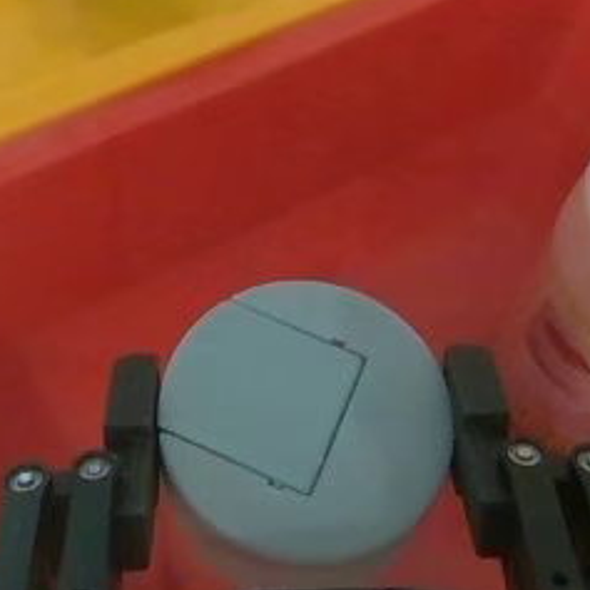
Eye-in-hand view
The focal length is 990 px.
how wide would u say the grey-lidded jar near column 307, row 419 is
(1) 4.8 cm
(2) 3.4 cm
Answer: (1)
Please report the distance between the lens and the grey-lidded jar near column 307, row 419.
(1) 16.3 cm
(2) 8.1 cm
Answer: (1)
